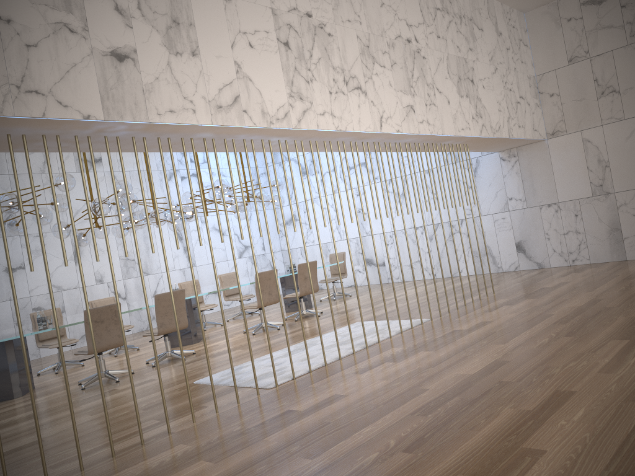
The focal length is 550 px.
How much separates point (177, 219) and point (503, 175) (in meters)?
6.69

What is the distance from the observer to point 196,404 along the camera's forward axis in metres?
5.23

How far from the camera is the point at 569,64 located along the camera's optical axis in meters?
10.3

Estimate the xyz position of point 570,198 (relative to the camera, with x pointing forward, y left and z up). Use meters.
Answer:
(10.53, -4.85, 0.75)

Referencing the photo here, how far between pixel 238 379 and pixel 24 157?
8.16 m

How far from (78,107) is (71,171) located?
8.78 meters

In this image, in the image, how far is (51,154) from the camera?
11.7 meters

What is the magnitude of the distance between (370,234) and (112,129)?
995cm

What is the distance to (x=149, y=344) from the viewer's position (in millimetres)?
10196

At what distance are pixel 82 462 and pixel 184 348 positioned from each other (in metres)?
5.04

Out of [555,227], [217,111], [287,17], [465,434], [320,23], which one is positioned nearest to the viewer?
[465,434]

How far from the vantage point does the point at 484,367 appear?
4.73 meters

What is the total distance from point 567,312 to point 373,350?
233 cm

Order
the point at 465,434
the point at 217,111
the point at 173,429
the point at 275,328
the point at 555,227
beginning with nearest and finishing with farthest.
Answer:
the point at 465,434 → the point at 173,429 → the point at 217,111 → the point at 275,328 → the point at 555,227

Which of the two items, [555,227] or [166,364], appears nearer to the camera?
[166,364]

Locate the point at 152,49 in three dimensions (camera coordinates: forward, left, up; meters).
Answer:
(4.51, 1.36, 1.55)

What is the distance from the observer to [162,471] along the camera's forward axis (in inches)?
143

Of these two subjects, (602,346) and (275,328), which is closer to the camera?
(602,346)

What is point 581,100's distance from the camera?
33.5ft

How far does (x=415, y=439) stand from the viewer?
135 inches

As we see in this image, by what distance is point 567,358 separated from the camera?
457 centimetres

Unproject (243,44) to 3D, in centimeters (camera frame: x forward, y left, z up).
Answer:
(525, 71, 185)

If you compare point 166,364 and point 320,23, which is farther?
point 166,364
